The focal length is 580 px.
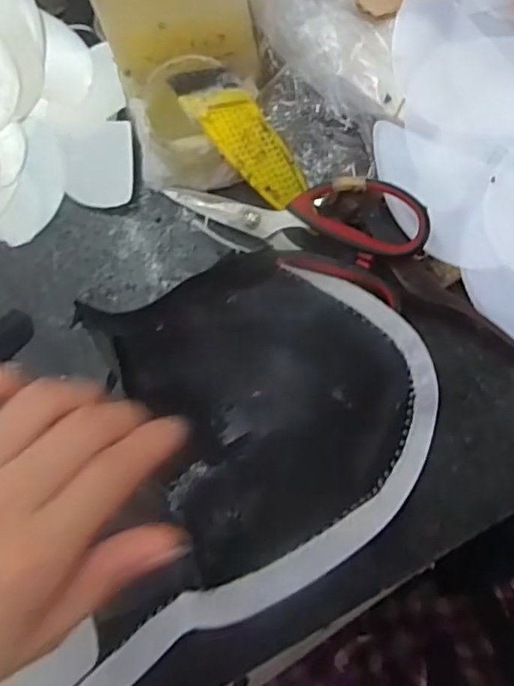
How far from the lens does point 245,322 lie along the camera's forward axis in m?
0.353

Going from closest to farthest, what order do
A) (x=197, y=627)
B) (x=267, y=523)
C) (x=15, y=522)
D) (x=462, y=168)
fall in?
(x=15, y=522) → (x=197, y=627) → (x=267, y=523) → (x=462, y=168)

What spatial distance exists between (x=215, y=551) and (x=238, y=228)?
0.647 feet

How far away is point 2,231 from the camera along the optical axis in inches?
16.78

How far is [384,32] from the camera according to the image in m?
0.375

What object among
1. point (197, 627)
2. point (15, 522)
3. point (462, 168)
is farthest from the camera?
point (462, 168)

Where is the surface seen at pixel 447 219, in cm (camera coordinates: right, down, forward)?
(12.6, -8.1, 36.7)

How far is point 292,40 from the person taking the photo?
0.361 m

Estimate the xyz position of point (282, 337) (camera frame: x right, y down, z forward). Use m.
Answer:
(0.016, -0.005, 0.358)

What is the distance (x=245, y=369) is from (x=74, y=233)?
17.0 centimetres

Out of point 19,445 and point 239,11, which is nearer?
point 19,445

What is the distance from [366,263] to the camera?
0.361 m

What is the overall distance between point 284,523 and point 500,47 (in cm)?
33.9

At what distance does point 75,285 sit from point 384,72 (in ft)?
0.854

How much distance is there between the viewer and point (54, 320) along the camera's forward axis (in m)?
0.406

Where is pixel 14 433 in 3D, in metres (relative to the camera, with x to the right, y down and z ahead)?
(-0.082, 0.029, 0.219)

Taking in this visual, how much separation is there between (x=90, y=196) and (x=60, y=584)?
28.8cm

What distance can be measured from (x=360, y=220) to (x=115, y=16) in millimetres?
211

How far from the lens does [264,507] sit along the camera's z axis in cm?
33.8

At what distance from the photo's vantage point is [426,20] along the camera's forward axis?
14.82 inches

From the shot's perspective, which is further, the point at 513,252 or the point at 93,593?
the point at 513,252

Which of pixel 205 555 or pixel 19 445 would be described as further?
pixel 205 555

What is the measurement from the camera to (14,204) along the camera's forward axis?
43.2cm
